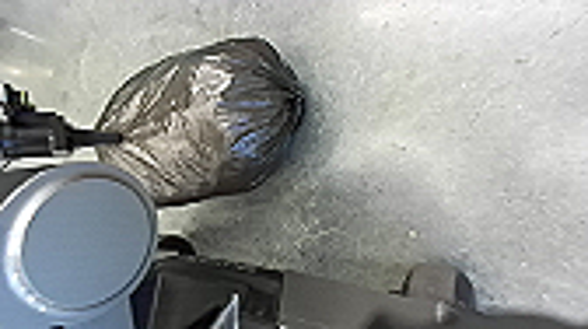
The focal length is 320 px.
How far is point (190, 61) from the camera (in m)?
0.473
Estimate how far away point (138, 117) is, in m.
0.509
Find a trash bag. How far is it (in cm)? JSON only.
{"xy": [204, 113], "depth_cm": 45.9}
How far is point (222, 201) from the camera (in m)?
0.704
